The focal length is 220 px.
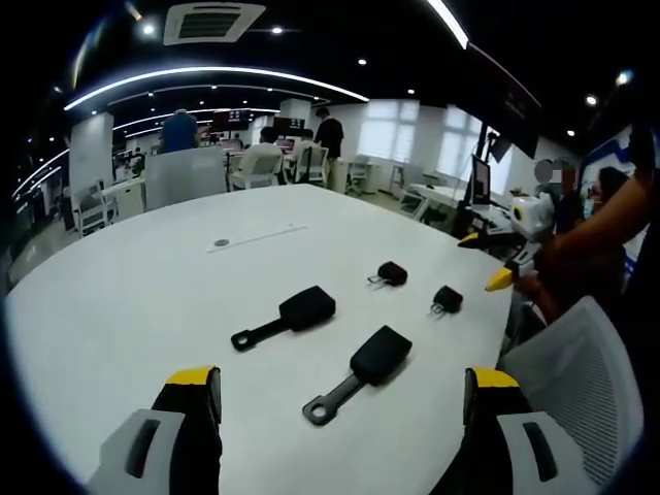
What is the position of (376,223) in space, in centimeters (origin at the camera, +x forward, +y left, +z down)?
(74.0, -12.4, -13.8)

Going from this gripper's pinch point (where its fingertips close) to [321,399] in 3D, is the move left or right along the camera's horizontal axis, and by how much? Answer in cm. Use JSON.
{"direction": "left", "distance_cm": 2.5}

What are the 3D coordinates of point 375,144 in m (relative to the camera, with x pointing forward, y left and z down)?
(4.392, -0.789, -2.682)

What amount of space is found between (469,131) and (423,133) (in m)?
0.976

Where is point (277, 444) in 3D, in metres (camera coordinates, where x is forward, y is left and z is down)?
(0.153, 0.062, 0.179)

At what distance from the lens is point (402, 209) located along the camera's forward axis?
2.299 m

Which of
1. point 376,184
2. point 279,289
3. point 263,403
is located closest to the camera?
point 263,403

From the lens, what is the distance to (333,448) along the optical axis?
15.9cm

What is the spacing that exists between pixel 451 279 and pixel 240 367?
0.462 metres

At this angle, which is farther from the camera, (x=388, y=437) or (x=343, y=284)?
(x=343, y=284)

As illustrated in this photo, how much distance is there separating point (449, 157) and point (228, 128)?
3.819m

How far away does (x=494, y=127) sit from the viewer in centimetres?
60.8

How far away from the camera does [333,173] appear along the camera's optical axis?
3.575m

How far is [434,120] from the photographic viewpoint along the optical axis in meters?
3.352

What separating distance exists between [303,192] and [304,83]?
490.4cm

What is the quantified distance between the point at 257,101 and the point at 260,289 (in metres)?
6.504

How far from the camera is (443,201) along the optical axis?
1.789m

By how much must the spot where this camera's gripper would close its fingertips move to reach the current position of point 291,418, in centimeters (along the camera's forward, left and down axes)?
(6.8, 5.6, 10.4)

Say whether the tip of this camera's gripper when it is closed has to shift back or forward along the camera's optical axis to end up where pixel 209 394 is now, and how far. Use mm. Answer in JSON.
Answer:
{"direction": "back", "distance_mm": 47}

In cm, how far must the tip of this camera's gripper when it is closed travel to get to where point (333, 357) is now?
16.1

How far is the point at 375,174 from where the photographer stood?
457.6cm

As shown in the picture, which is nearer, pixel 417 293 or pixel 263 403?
pixel 263 403

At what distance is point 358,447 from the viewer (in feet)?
0.530

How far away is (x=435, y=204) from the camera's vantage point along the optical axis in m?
2.260

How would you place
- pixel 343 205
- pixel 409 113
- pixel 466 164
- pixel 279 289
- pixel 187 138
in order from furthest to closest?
1. pixel 409 113
2. pixel 466 164
3. pixel 187 138
4. pixel 343 205
5. pixel 279 289

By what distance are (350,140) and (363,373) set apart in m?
5.597

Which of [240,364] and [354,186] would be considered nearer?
[240,364]
